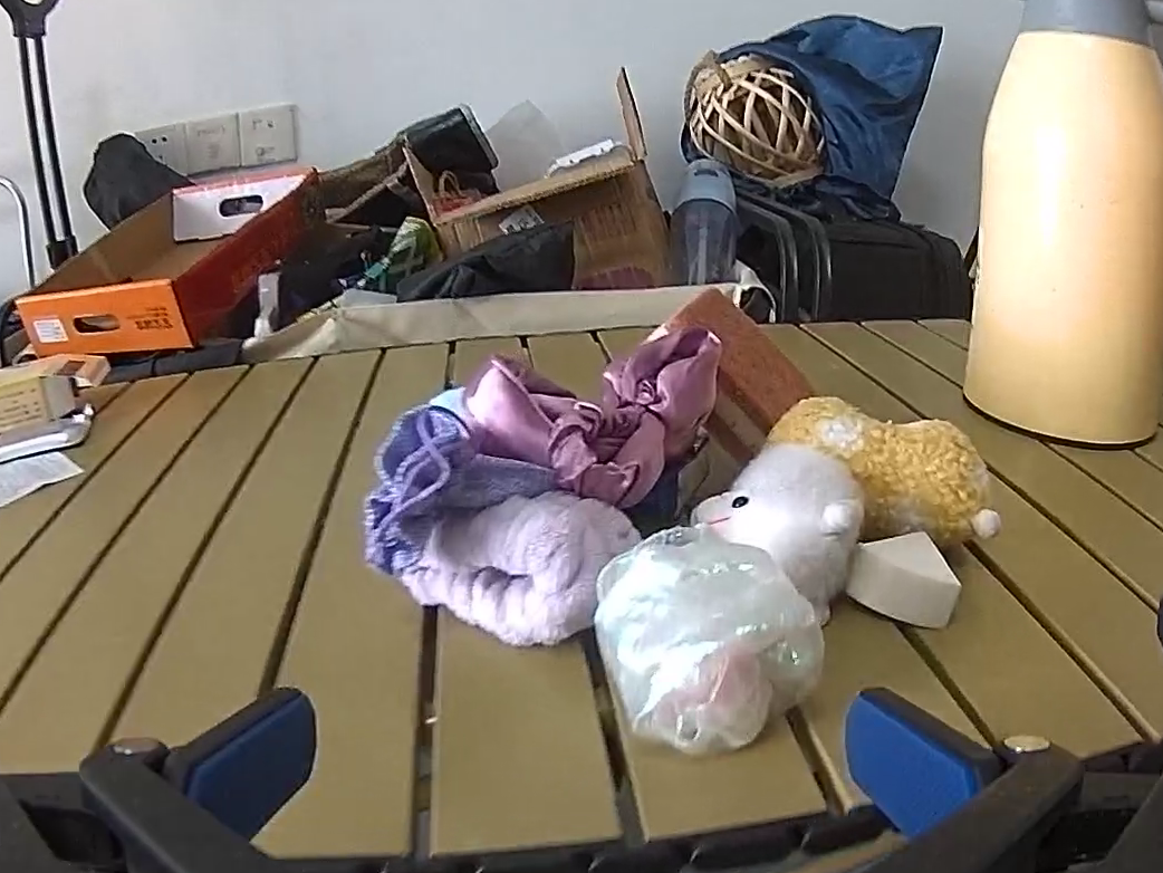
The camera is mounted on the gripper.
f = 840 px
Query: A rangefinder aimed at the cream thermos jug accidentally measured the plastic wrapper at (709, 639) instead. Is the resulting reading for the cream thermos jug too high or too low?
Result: too low
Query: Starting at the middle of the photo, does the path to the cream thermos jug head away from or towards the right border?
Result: towards
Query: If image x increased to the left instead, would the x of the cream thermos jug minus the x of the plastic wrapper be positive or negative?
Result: negative
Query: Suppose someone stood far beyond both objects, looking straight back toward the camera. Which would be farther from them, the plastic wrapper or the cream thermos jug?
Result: the plastic wrapper
